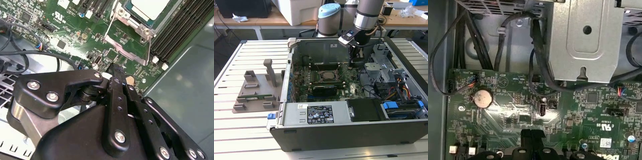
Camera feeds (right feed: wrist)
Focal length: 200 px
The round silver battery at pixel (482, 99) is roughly 2.1 cm across.
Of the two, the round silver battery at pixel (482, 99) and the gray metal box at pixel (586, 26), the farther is the round silver battery.
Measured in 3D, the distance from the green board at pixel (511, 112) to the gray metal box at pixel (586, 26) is 13.4 cm.
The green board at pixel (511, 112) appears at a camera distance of 22.3 cm.
